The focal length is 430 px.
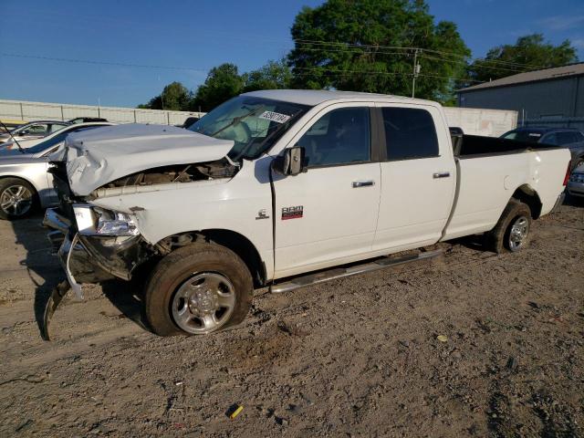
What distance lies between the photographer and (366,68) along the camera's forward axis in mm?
42375

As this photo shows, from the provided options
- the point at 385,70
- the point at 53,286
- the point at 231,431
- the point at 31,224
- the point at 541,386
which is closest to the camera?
the point at 231,431

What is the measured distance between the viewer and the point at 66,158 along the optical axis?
369 cm

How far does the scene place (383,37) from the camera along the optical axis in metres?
44.8

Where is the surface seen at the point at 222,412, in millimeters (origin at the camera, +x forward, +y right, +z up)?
(2766, -447, -1242)

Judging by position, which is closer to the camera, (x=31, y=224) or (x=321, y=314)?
(x=321, y=314)

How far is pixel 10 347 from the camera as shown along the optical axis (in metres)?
3.38

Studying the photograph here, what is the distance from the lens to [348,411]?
2.83m

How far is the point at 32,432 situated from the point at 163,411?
73 cm

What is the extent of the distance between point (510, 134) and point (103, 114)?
28.0 meters

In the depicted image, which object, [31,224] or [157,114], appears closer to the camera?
[31,224]

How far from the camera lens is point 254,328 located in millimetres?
3816

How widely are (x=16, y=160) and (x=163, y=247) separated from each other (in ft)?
17.6

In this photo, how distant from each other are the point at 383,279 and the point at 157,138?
9.81ft

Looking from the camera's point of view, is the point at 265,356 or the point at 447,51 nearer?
the point at 265,356

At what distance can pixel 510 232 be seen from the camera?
5.99 metres

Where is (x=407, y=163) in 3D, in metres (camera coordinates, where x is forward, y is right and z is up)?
(4.46, 1.19, 0.57)

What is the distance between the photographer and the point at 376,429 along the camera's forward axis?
268 cm

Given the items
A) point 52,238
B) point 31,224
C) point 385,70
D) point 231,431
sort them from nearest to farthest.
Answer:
point 231,431, point 52,238, point 31,224, point 385,70

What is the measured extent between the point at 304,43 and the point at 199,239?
45.6 metres

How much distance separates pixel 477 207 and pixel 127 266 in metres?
4.09

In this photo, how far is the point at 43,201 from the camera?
7.40 m

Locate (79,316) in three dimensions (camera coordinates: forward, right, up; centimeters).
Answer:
(395, -194, -89)
